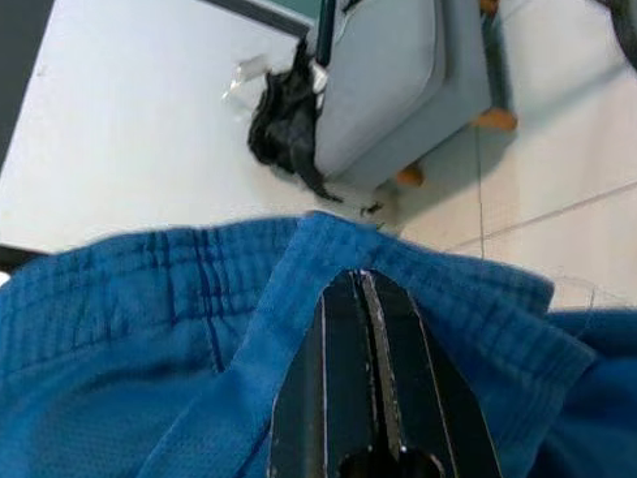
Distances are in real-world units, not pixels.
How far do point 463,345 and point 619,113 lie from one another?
985mm

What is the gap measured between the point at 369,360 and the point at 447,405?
0.013 meters

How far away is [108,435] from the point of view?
0.113 meters

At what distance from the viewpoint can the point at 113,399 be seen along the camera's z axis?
12.0 centimetres

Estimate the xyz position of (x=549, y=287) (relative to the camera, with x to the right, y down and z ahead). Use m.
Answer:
(0.059, 0.012, 0.135)

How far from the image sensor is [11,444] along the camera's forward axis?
11.4cm

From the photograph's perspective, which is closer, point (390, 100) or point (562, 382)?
point (562, 382)

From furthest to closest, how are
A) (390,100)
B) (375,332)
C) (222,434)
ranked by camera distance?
(390,100) > (222,434) > (375,332)

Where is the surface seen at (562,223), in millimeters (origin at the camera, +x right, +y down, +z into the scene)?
(448, -30, 969)

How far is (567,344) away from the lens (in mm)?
112

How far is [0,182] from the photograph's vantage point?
1058 millimetres

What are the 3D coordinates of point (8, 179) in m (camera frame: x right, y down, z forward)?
(-0.635, -0.123, 1.063)

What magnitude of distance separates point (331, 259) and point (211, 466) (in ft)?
0.159

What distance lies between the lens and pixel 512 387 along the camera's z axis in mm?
110

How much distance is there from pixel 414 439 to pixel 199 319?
78 millimetres

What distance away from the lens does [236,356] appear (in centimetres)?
12.1

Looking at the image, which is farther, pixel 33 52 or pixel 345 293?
pixel 33 52

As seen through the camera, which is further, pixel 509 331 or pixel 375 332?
pixel 509 331

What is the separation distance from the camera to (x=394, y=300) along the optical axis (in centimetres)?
9.3

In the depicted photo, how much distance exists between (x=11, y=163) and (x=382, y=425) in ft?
3.939

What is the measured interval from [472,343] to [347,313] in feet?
0.113

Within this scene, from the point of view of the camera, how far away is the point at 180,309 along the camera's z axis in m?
0.133

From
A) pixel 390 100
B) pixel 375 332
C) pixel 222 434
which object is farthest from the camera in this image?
pixel 390 100
